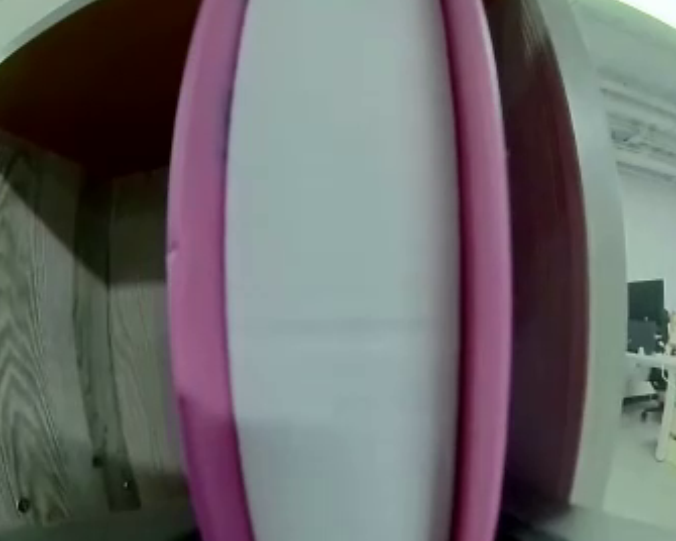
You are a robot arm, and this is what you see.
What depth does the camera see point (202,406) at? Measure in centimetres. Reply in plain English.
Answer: It's about 4.6 cm away.
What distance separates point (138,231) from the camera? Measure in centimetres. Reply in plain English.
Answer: 20.6 cm, roughly.
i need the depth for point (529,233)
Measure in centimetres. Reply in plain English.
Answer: Around 7.6 cm.
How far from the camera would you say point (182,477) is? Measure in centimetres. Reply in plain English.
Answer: 18.7 cm.
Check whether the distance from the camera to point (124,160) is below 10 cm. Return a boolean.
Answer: False
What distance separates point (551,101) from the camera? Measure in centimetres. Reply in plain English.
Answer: Roughly 6.1 cm from the viewpoint.
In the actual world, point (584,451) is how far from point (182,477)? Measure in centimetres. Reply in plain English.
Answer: Best guess: 25.1 cm.
